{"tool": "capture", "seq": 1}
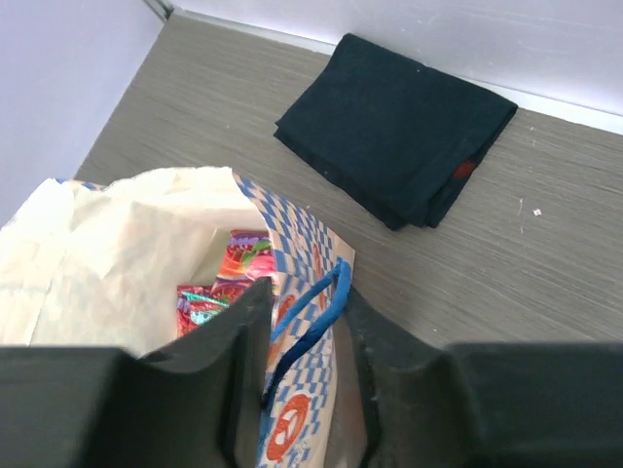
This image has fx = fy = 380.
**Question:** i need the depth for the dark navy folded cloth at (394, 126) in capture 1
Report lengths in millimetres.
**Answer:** approx. 450 millimeters

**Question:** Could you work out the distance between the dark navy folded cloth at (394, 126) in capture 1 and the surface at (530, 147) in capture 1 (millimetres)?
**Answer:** approx. 148 millimeters

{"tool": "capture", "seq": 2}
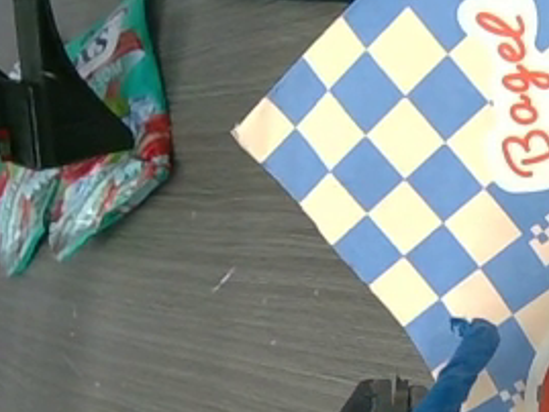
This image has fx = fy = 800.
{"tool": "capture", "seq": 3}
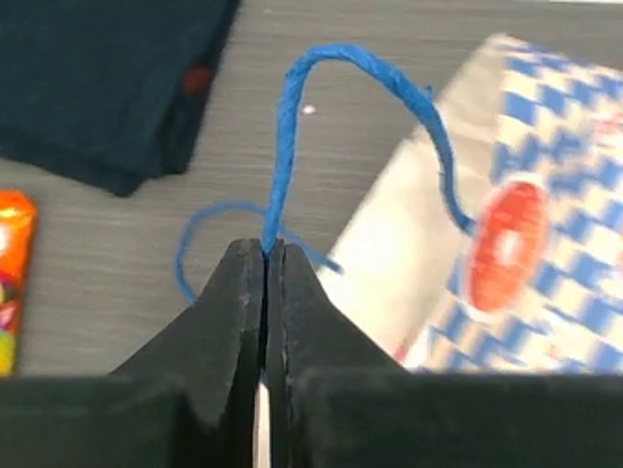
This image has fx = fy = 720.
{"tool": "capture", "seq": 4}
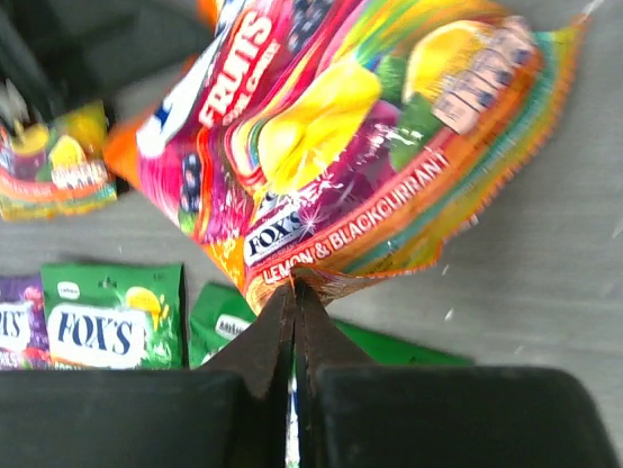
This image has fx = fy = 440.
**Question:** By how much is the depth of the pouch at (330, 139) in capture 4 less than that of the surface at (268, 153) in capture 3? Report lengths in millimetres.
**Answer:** 383 millimeters

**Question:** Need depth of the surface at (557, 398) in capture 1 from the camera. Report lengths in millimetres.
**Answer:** approx. 31 millimeters

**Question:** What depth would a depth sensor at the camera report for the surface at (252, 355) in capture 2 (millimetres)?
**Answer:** approx. 464 millimeters

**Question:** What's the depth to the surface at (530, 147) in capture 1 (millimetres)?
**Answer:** approx. 411 millimeters

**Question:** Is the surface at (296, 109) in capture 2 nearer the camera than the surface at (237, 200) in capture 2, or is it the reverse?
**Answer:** the surface at (296, 109) in capture 2

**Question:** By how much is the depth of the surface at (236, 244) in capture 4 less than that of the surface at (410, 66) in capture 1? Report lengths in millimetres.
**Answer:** 305 millimeters

